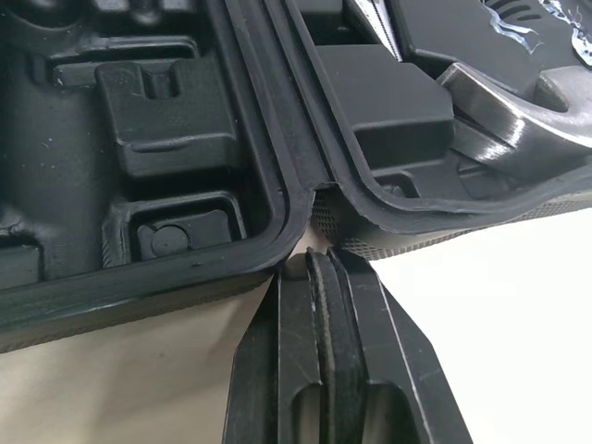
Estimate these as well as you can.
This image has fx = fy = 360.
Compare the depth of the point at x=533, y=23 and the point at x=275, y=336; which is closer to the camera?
The point at x=275, y=336 sits closer.
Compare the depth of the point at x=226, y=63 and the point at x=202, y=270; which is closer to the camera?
The point at x=202, y=270 sits closer.
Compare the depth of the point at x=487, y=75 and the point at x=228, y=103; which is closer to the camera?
The point at x=228, y=103 sits closer.
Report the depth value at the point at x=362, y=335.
That's 64 mm.
